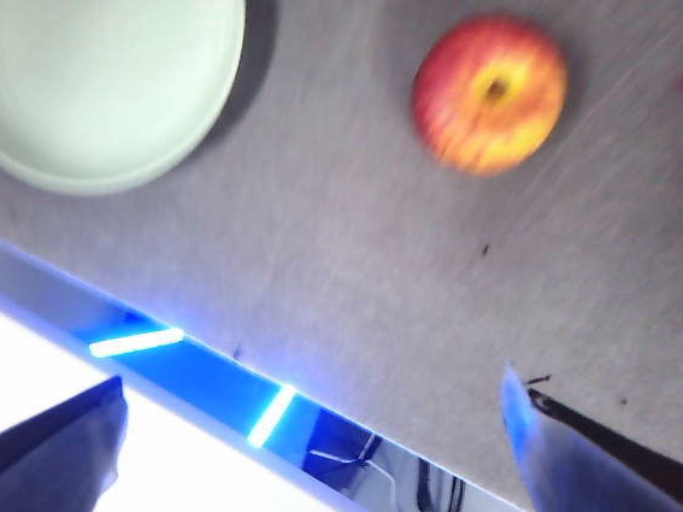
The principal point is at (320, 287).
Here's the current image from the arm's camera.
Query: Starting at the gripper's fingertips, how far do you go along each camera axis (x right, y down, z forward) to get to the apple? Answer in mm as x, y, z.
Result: 77, -118, 116
